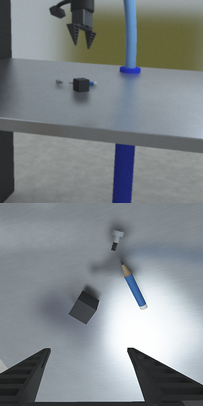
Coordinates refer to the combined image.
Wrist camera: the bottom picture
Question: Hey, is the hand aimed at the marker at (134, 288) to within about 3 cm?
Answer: no

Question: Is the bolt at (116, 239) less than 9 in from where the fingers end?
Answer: yes

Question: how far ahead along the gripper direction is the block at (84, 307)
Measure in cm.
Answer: 9.6 cm

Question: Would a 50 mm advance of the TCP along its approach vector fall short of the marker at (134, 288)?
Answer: yes

